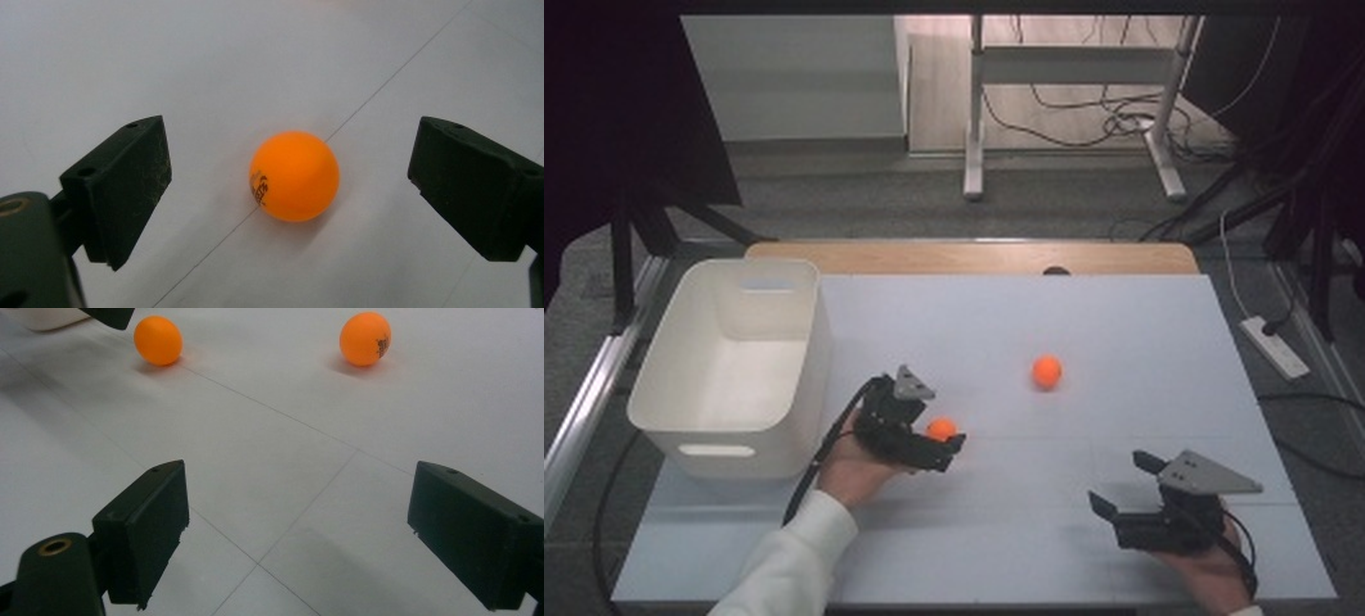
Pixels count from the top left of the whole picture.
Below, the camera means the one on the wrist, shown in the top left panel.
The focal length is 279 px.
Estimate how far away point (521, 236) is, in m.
0.065
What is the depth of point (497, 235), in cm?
6.6
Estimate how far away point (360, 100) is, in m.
0.165
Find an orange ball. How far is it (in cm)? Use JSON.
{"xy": [294, 176], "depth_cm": 10.5}
